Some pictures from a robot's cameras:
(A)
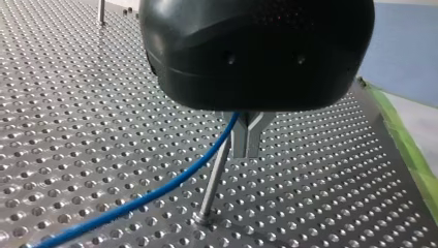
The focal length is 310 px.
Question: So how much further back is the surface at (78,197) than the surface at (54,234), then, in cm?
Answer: 3 cm.

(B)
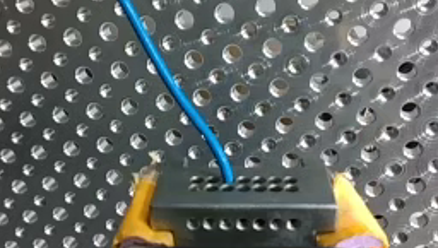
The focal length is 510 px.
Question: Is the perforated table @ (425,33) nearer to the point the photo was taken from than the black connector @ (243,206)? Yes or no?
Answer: No.

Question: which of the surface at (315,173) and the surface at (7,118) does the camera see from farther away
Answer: The surface at (7,118).

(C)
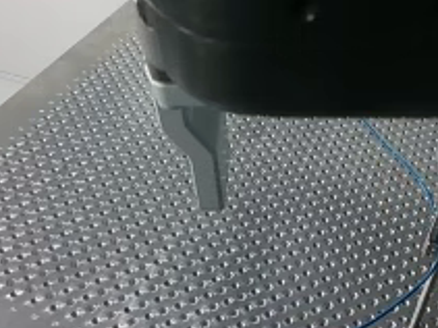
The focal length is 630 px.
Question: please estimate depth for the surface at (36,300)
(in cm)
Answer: 59 cm.

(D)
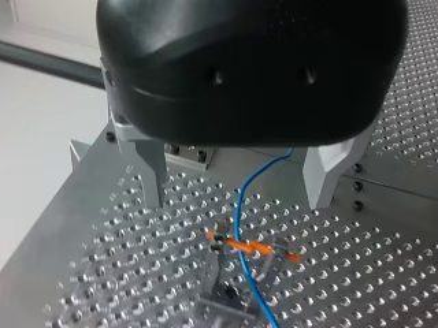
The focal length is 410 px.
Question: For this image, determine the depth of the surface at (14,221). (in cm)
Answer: 122 cm.

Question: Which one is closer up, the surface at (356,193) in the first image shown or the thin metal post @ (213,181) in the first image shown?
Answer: The thin metal post @ (213,181) in the first image shown.

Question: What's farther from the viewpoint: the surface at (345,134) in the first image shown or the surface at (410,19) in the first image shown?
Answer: The surface at (410,19) in the first image shown.

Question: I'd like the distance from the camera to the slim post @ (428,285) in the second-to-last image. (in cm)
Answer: 52 cm.

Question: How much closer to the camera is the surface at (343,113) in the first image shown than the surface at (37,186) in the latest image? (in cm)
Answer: 78 cm.

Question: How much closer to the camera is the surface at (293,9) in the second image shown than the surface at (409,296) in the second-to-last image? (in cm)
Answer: 36 cm.

